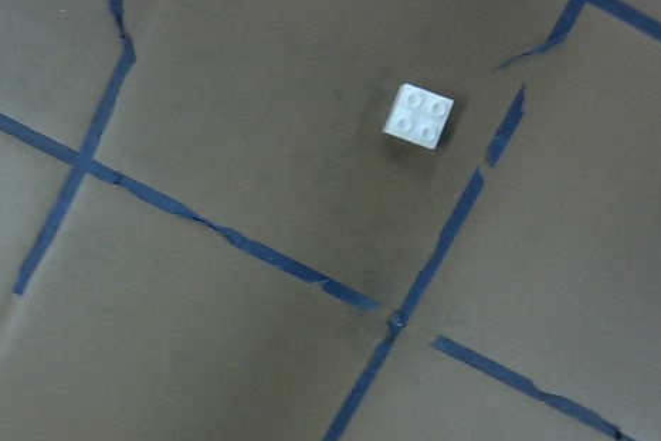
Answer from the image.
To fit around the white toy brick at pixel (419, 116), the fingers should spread 0.03 m.
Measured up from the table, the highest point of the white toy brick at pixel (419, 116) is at 0.02 m.
